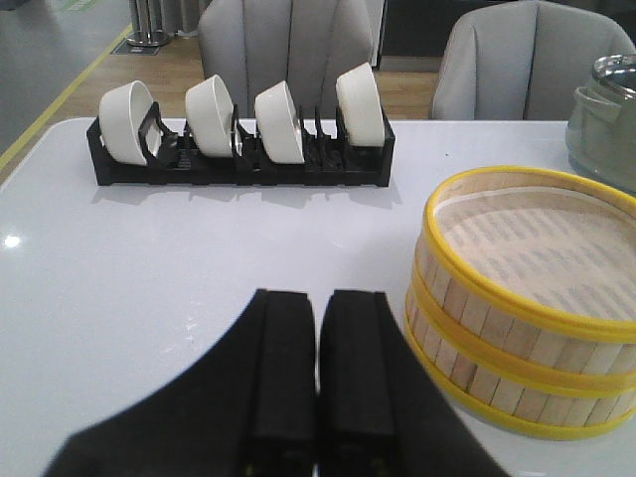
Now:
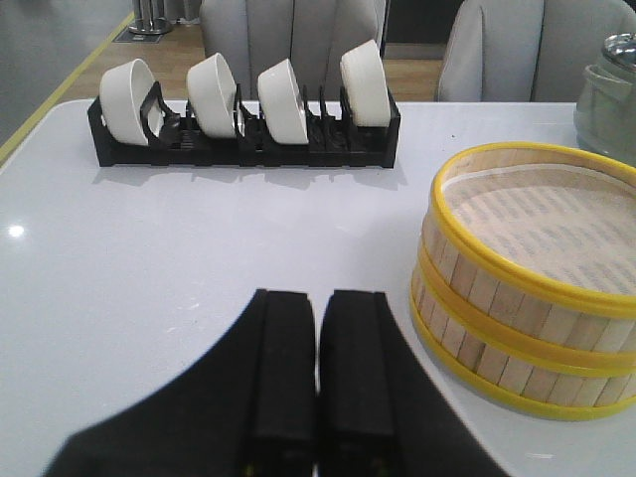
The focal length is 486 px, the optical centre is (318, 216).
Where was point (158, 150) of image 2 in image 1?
[156, 169]
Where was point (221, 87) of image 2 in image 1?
[218, 110]
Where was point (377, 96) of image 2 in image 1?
[371, 118]
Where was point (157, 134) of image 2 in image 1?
[155, 154]
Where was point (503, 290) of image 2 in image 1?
[493, 314]
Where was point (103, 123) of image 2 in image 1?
[102, 144]
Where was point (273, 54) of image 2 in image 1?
[271, 69]
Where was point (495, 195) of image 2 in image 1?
[487, 217]
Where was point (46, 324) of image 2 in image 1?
[45, 345]
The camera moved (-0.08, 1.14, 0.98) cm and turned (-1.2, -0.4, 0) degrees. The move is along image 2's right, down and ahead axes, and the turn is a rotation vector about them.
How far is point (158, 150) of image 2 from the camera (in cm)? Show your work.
Same point in image 1: (156, 169)
Lens distortion: small
With the camera's turn undone = (156, 169) rotated by (1.2, 0.4, 0) degrees = (159, 159)
Shift in y = 159 - 150 = 9 px, too small to triangulate
Depth by eye ≈ 65.8 cm
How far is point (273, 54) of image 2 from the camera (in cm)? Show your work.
Same point in image 1: (271, 69)
Lens distortion: small
With the camera's turn undone = (271, 69) rotated by (1.2, 0.4, 0) degrees = (274, 58)
Shift in y = 58 - 54 = 4 px, too small to triangulate
Depth by eye ≈ 152.7 cm
